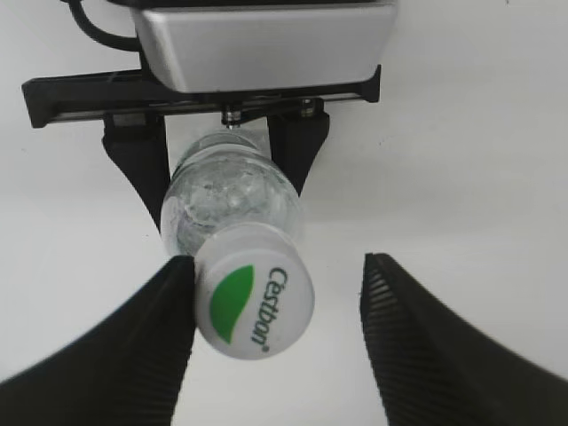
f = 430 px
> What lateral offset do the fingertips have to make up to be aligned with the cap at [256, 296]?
0.7 cm left.
